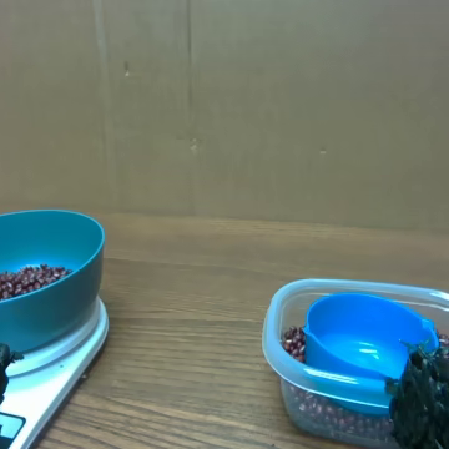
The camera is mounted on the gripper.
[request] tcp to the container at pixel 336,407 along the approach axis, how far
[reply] 4.4 in or so.
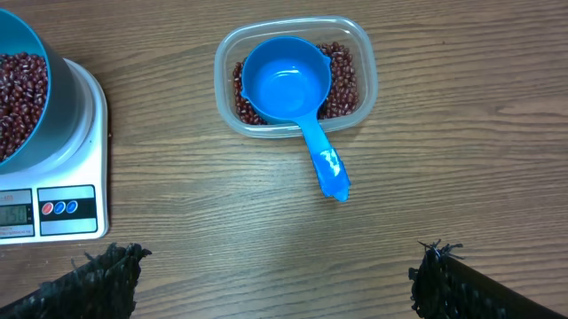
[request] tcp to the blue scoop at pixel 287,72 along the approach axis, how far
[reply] 10.5 in or so.
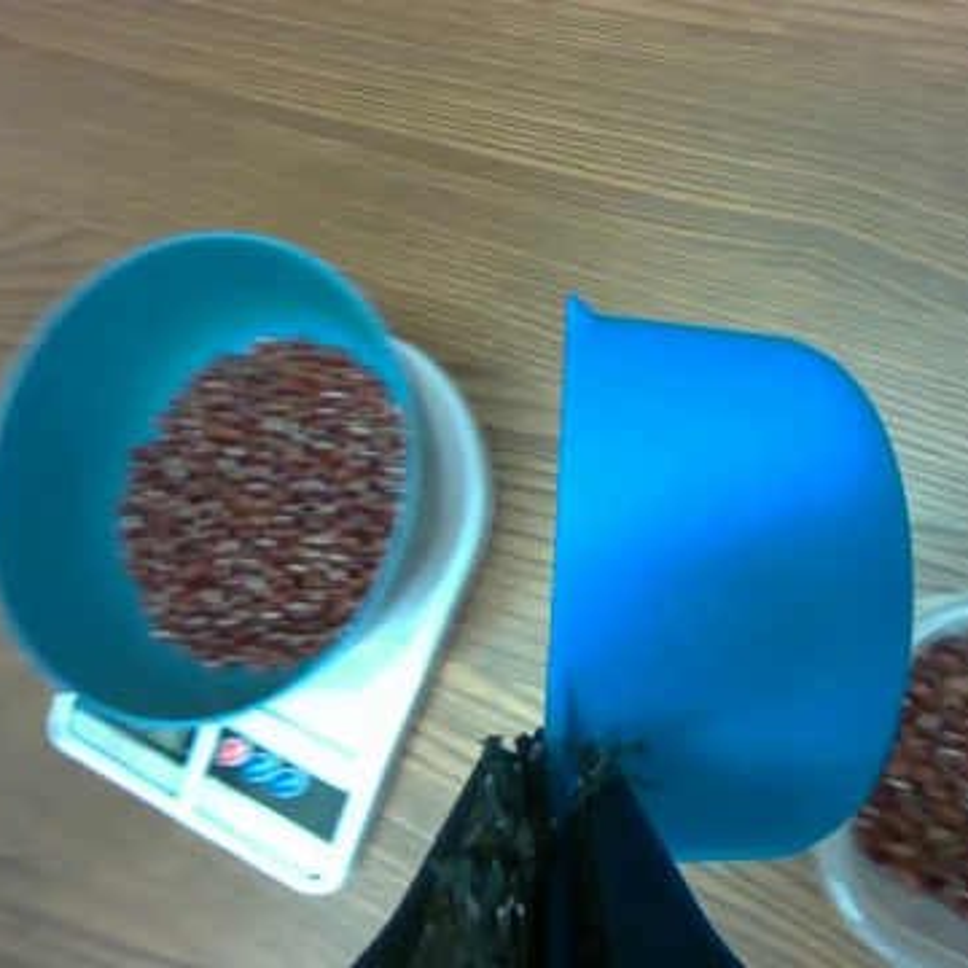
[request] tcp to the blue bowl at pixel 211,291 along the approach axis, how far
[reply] 10.1 in or so.
